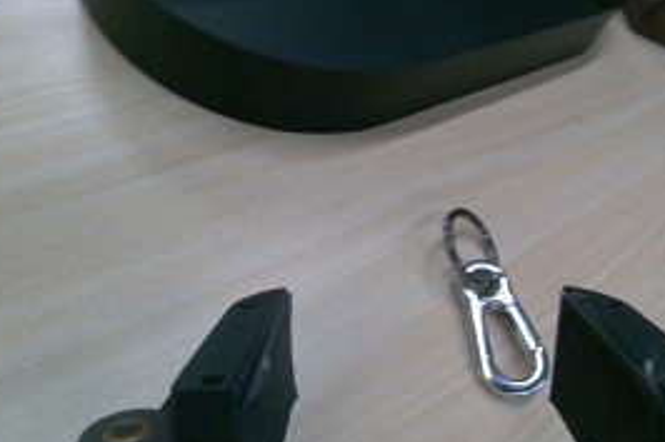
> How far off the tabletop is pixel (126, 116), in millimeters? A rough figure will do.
0 mm
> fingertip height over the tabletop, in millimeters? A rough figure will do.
50 mm
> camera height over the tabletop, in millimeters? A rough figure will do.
143 mm
